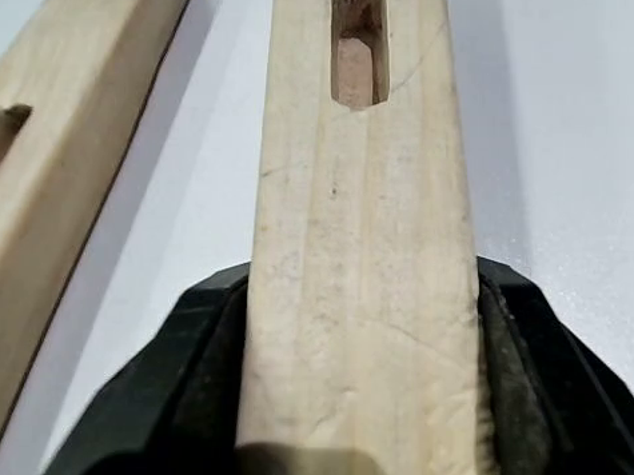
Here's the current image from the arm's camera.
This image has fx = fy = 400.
Query: What is the distance between the camera and the point at <325, 312>? Reply in plain English.
Result: Somewhere near 2.9 in.
Query: please estimate depth for the point at <378, 242>
Reply in plain English.
Result: I'd estimate 3.1 in.
Query: What distance is there between the point at <387, 258> and the point at <369, 402>? Reply in plain English.
Result: Just about 1.0 in.
Query: Does the point at <387, 258> sit beyond the 2 in mark from the camera?
Result: Yes.
Query: How far does the point at <394, 310> lie from the point of view of this shot? Reply in plain English.
Result: Roughly 2.9 in.
Query: is the point at <216, 323> closer than 1.4 in to the camera
Result: No.
Query: need distance the point at <413, 291> to the point at <394, 310>
Reply in plain English.
Result: It comes to 0.2 in.
